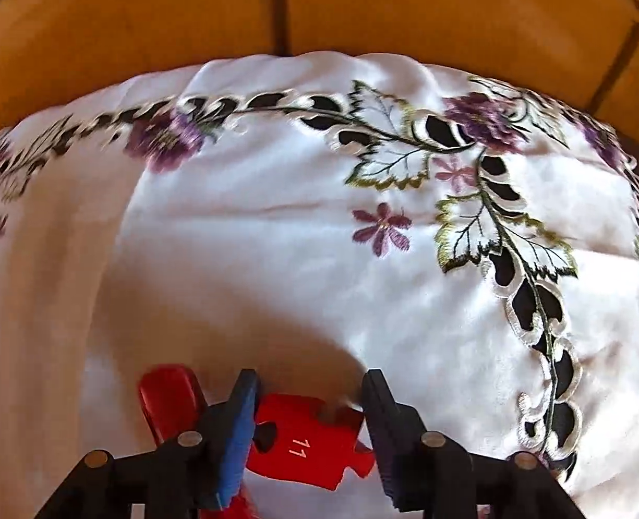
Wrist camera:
1. Where along the depth axis is point (x=317, y=200), counting from the camera? No need to be exact. Tell me briefly.
About 153 mm from the camera.
2. Which is further off, point (x=373, y=507) or point (x=195, y=154)? Answer in a sentence.
Point (x=195, y=154) is deeper.
3. Less than 400 mm from the camera: is that where point (x=312, y=36) is? Return a boolean.
true
